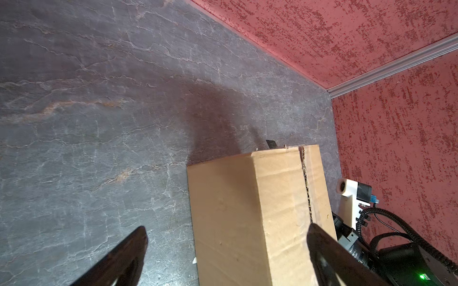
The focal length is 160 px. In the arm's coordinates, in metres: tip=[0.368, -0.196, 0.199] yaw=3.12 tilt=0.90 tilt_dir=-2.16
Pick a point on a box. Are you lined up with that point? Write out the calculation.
Box: at (258, 195)
Going straight down, the gripper lands at: (155, 206)
Offset right in the picture ≈ 0.053 m
Offset up in the picture ≈ 0.018 m
Picture right, in the arm's axes = (cos(yaw), sin(yaw)) = (cos(3.12), sin(3.12)) = (-1.000, 0.022)
Picture up, in the arm's axes = (-sin(yaw), cos(yaw)) = (-0.022, -1.000)
Move = offset right * picture right + offset up * picture up = 0.053 * (-1.000, 0.022) + 0.018 * (-0.022, -1.000) = (-0.053, -0.017) m
Target = tip + move = (0.368, -0.196) + (-0.053, -0.017) = (0.315, -0.213) m
Distance to move = sqrt((-0.053)^2 + (-0.017)^2) = 0.056 m
Lined up (within 0.02 m)? 0.056 >= 0.02, so no
